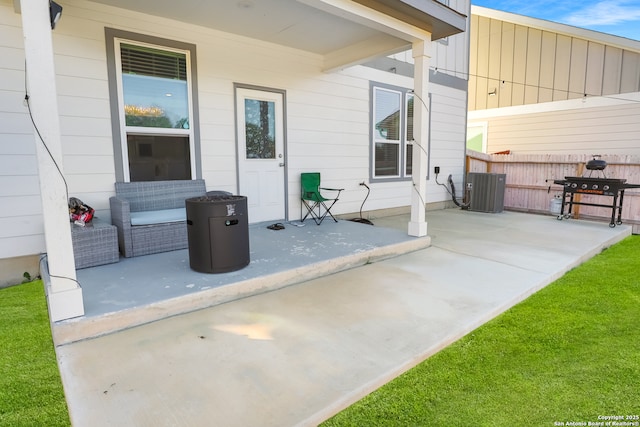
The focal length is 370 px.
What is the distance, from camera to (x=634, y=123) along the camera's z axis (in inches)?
320

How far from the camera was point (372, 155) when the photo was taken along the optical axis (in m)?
6.66

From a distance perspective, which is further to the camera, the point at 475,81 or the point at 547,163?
the point at 475,81

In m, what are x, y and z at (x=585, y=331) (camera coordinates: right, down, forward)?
(1.84, 0.82, 2.57)

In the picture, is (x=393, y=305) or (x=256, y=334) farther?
(x=393, y=305)

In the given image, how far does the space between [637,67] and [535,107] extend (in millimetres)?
2102

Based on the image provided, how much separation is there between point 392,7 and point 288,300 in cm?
312

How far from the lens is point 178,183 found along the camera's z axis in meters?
4.35

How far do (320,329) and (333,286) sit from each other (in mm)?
867

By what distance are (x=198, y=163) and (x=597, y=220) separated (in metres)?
6.97

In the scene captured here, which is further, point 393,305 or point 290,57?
point 290,57

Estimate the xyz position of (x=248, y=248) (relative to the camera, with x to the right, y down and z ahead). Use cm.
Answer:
(-66, 32, 341)

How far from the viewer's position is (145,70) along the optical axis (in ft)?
13.7

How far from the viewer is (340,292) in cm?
323

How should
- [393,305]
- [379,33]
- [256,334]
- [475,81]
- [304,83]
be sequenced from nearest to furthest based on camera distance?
[256,334]
[393,305]
[379,33]
[304,83]
[475,81]

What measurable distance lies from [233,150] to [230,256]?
2.12m

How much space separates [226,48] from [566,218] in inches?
258

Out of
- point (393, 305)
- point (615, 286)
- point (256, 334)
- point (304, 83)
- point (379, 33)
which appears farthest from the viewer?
point (304, 83)

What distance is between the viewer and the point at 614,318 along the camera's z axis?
278 centimetres

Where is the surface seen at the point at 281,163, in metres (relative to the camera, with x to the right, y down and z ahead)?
(-0.57, -0.74, 5.46)

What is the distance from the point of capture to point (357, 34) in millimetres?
4781

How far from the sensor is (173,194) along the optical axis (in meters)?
4.30

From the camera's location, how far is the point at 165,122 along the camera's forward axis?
14.3ft
